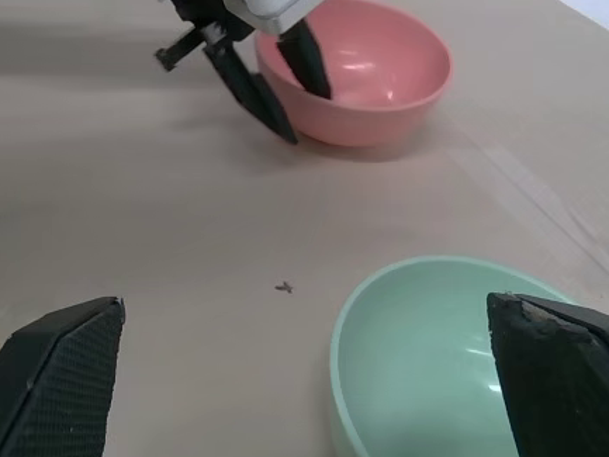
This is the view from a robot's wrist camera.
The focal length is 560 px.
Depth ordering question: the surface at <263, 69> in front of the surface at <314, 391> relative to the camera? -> no
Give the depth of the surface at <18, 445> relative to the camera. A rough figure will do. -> It's roughly 57 mm from the lens.
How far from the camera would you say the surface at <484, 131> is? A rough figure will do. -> The surface at <484, 131> sits about 457 mm away.
